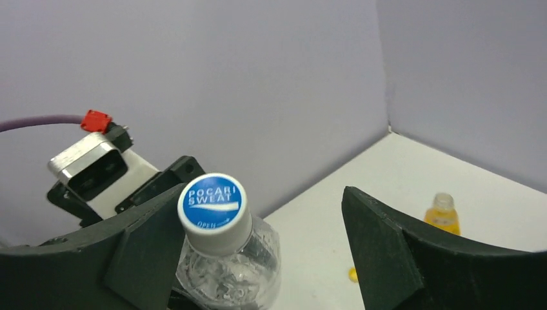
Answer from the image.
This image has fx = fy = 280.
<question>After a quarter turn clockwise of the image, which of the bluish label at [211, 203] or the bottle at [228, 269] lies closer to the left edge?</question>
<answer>the bottle</answer>
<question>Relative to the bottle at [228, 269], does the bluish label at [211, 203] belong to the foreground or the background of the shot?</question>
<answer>the foreground</answer>
